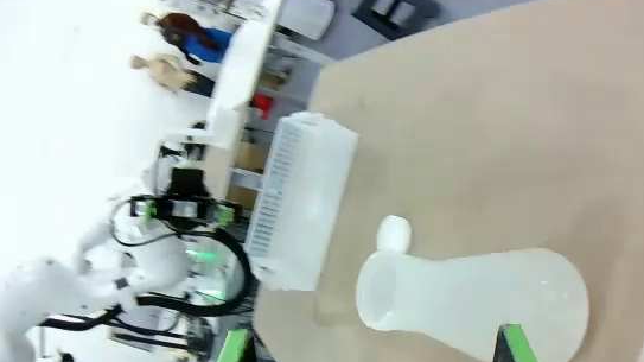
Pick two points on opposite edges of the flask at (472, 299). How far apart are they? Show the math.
True size ≈ 6.7 cm
Opposite edges: (461, 351), (483, 254)
Size in pixels = √((483 − 461)² + (351 − 254)²) = 99 px
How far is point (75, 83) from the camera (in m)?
3.02
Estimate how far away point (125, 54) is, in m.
3.18
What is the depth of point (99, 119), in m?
3.21
